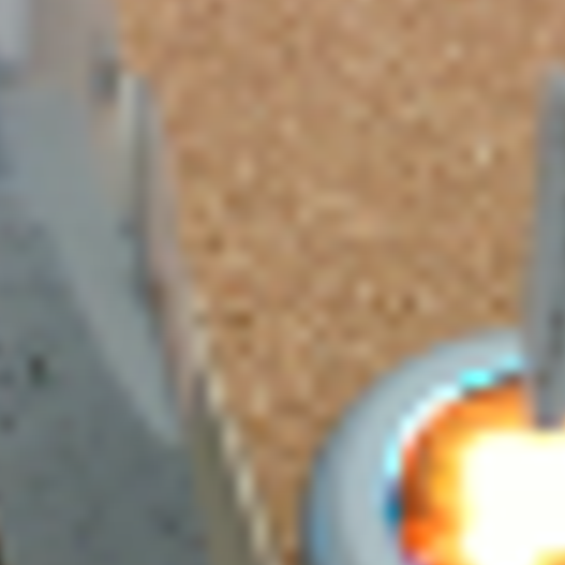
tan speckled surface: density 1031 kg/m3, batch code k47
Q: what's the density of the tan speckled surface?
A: 1031 kg/m3
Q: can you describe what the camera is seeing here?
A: it's a blurry close-up with a speckled tan surface across the middle and a grey area with a pale curved band on the left. at the lower right there's a rounded pale grey-blue shape with an overexposed white and orange patch in it. a dark grey strip runs down the right edge.
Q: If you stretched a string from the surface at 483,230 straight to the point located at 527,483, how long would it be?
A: Approximately 0.102 m
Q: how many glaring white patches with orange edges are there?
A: there's one, at the lower right.
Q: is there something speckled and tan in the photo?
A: yes, there's a speckled tan surface in view.
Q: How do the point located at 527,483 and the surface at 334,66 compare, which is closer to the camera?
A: The point located at 527,483
